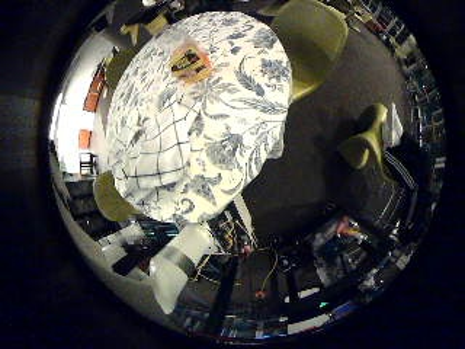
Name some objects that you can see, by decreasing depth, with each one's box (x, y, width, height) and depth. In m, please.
1. white checkered cloth: [108, 12, 184, 213], 0.213 m
2. orange snack bag: [170, 39, 42, 44], 0.182 m

